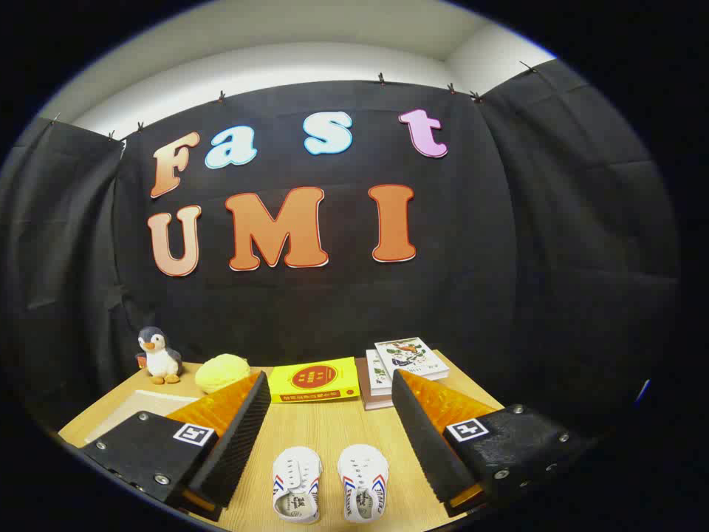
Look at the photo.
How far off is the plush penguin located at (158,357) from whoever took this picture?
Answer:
Approximately 53.5 cm.
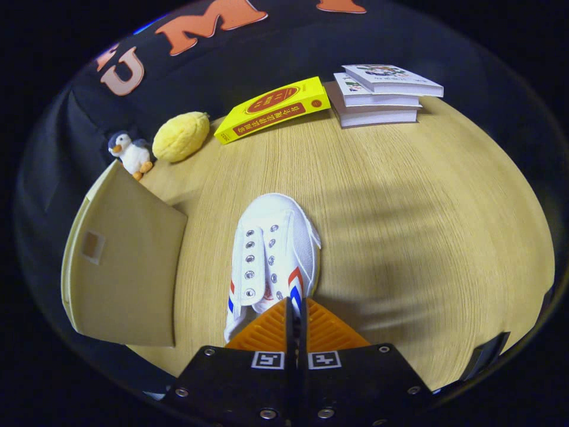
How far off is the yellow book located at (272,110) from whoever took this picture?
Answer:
Approximately 34.5 cm.
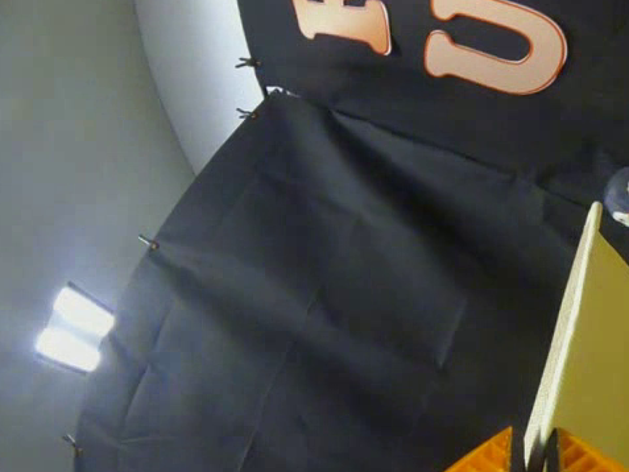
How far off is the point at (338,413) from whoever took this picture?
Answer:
Approximately 88.7 cm.
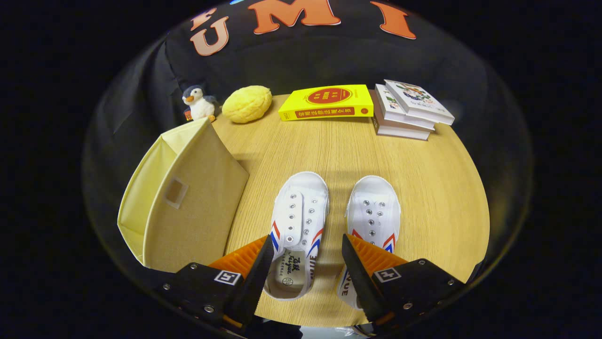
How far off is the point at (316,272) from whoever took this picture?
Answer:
Approximately 18.6 cm.
